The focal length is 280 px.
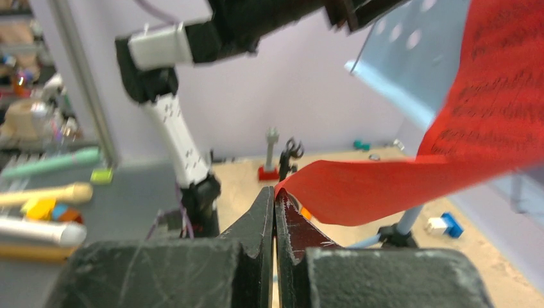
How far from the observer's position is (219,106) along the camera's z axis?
2.817ft

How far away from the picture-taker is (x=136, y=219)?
704 millimetres

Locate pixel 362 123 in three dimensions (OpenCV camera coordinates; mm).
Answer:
(322, -129, 1048)

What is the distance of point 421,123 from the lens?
29.2 cm

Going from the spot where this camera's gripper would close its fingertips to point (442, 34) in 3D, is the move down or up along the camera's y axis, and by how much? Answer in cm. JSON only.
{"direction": "up", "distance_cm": 15.6}

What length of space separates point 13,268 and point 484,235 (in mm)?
1135

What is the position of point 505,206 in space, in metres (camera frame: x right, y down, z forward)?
(0.602, 0.127, 0.724)

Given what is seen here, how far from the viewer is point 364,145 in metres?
1.038

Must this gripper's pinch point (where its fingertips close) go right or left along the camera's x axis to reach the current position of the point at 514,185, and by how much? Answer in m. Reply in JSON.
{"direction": "right", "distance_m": 0.175}

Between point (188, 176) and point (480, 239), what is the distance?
781mm

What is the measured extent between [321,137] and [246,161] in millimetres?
297

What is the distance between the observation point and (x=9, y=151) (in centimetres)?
86.9

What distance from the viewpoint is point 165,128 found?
56.2 cm

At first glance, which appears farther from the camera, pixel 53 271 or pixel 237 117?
pixel 237 117

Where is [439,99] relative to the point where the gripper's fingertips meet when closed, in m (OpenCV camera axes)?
(0.171, -0.087, 0.140)

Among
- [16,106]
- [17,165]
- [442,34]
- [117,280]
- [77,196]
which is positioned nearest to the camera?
[117,280]

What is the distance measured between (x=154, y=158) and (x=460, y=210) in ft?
3.154

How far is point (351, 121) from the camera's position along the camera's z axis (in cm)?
102.8

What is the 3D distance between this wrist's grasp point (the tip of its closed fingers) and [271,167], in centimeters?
69.2

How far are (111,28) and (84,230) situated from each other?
483 mm

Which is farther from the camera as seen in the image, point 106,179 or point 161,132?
point 106,179

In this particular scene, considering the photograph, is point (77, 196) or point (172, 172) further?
point (172, 172)

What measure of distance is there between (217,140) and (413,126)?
2.379ft

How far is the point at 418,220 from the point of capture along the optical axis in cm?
78.8

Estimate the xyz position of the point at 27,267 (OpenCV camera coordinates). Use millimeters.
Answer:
(-523, 229, 578)

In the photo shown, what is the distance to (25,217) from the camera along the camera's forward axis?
0.650 m

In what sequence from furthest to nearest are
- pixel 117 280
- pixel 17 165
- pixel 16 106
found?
pixel 16 106, pixel 17 165, pixel 117 280
